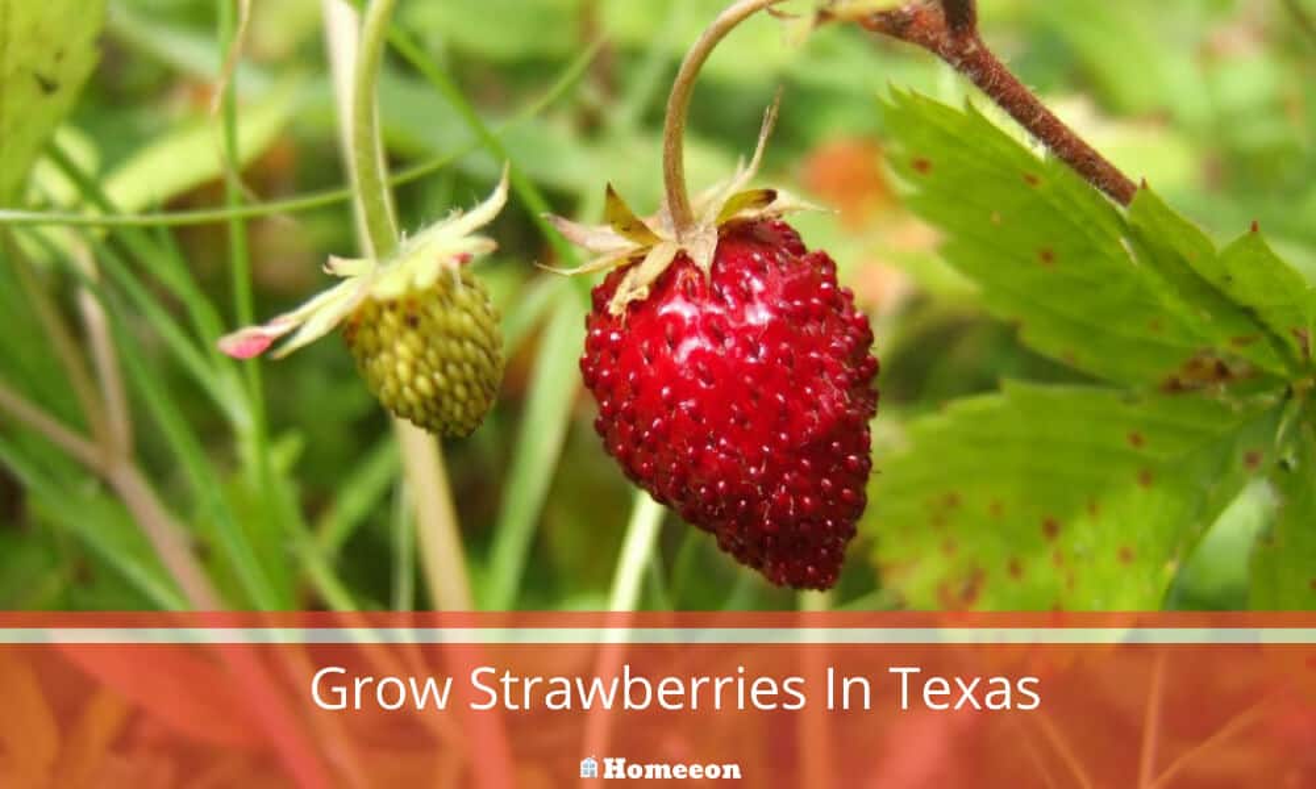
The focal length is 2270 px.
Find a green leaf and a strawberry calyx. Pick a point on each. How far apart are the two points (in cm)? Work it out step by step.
Green leaf: at (1060, 495), depth ≈ 13.1 cm
Strawberry calyx: at (377, 279), depth ≈ 10.5 cm
Gap in the image plane ≈ 3.8 cm
Depth gap = 13.1 − 10.5 = 2.6 cm
Total distance = √(gap in the image plane² + depth gap²) = √(3.8² + 2.6²) = 4.6 cm
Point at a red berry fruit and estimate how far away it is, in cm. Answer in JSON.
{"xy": [734, 374], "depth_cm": 10.6}
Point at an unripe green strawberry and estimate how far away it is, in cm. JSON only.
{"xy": [409, 324], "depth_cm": 10.5}
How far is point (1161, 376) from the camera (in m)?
0.125
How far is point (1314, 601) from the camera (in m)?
0.120
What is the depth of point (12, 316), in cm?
14.8
